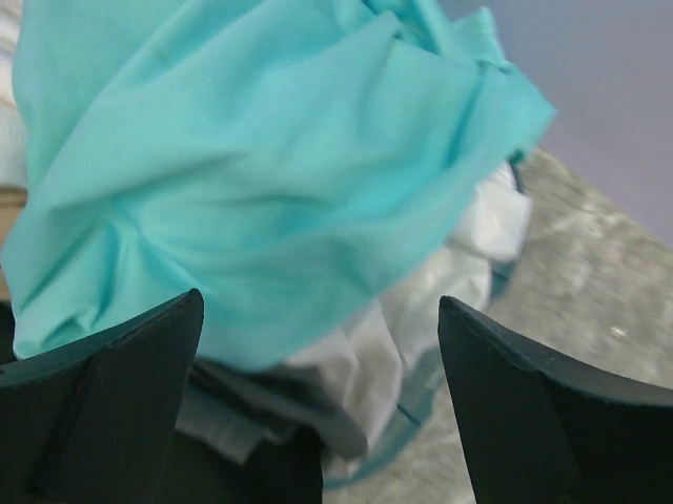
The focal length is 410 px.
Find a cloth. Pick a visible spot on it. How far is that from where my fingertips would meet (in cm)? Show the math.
Where the fingertips would meet: pixel (318, 303), depth ≈ 14.9 cm
Cloth: pixel (208, 156), depth ≈ 16.1 cm
Forward = object depth - fingertip depth = 16.1 - 14.9 = 1.2 cm
Right of the fingertips ≈ -4.4 cm
Down from the fingertips ≈ -5.6 cm
Straight-line distance = √(forward² + right² + down²) = √(1.2² + (-4.4)² + (-5.6)²) = 7.2 cm
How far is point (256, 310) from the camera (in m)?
0.19
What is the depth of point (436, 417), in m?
0.33
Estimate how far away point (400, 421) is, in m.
0.23
